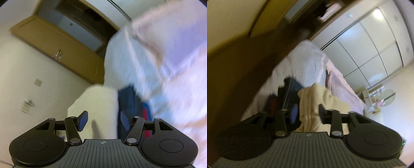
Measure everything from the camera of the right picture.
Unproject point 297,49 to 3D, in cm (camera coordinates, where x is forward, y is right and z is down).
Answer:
(73.0, -8.1, -26.6)

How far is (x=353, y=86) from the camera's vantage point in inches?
92.19

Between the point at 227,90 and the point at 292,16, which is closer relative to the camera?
the point at 227,90

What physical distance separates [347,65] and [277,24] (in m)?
1.77

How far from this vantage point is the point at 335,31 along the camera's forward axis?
5.202 ft

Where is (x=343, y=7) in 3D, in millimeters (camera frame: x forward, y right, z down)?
(1314, 670, -1434)

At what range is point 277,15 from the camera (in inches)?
54.09

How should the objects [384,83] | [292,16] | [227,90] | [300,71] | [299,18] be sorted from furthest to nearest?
[299,18], [292,16], [384,83], [227,90], [300,71]

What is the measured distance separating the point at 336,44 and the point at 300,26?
1.91 m

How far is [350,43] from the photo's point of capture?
1680mm

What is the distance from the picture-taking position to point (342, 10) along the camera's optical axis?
131.1 cm

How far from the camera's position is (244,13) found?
729 mm

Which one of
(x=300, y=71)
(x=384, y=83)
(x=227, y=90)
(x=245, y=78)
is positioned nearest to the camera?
(x=300, y=71)

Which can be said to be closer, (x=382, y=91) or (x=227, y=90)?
(x=227, y=90)

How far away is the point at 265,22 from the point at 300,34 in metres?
1.51

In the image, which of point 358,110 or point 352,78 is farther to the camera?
point 352,78

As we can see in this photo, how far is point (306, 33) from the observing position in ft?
8.79

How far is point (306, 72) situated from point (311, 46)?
1.426 ft

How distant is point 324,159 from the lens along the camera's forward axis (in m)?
0.04

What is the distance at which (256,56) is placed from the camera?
3.792ft

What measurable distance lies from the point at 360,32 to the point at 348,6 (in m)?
0.56

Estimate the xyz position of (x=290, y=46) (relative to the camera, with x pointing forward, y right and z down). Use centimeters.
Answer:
(185.0, -36.9, -73.7)

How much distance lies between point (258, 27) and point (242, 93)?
1041mm
